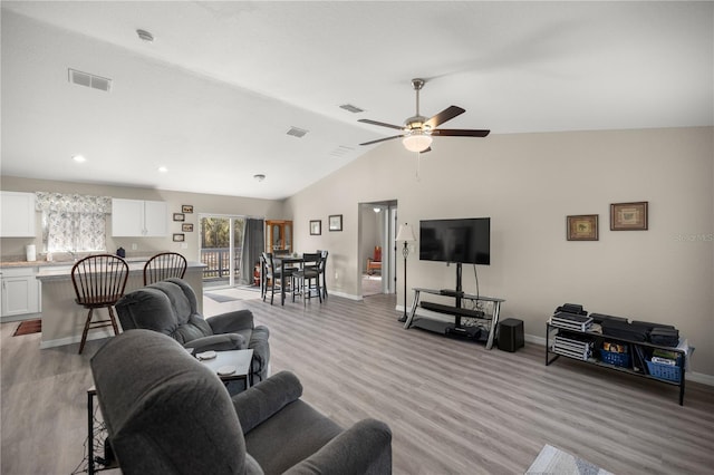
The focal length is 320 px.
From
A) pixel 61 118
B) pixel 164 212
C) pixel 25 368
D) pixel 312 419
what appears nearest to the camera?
pixel 312 419

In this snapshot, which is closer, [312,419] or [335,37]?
[312,419]

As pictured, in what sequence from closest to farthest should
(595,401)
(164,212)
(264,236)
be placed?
(595,401)
(164,212)
(264,236)

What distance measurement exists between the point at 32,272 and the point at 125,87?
3.88m

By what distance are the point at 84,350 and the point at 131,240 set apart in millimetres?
3341

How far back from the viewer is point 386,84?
10.1 ft

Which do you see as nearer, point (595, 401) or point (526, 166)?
point (595, 401)

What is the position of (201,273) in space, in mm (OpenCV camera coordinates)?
(-2342, 546, 4836)

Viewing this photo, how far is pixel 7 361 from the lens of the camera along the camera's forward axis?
3.44m

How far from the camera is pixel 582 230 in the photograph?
12.5 feet

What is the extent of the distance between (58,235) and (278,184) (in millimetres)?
4124

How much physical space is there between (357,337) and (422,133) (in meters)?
2.80

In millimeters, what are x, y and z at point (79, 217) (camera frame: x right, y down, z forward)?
(-5136, -362, 5953)

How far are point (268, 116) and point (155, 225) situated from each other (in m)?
3.94

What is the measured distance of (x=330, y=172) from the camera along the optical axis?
23.9 ft

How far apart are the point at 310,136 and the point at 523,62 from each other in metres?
3.58

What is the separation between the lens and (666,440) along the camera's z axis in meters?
2.22

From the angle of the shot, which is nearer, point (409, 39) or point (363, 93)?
point (409, 39)

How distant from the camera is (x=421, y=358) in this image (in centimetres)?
367

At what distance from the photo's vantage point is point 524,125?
3.91m

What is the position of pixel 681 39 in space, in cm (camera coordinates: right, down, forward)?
(193, -118, 191)

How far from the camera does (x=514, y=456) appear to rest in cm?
206

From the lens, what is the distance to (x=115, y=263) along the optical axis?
4543 mm
